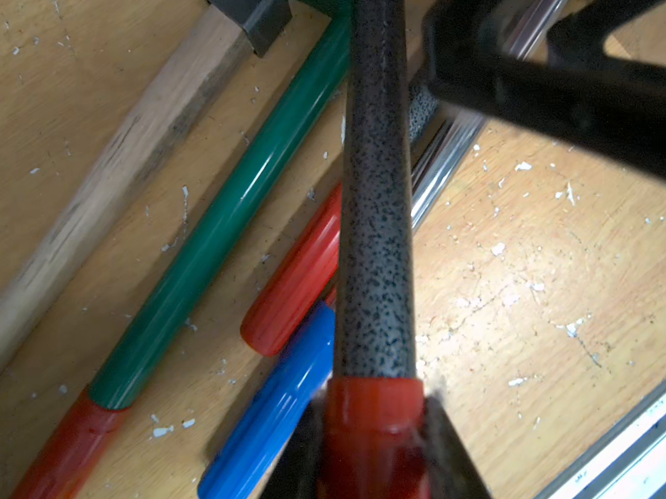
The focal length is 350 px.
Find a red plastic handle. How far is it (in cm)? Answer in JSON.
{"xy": [51, 483], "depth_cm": 16.9}
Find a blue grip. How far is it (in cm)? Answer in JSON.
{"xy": [260, 436], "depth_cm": 17.6}
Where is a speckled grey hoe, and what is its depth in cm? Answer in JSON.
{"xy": [387, 251], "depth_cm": 9.7}
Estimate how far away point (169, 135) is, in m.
0.179
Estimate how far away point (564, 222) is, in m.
0.214
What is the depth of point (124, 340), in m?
0.176
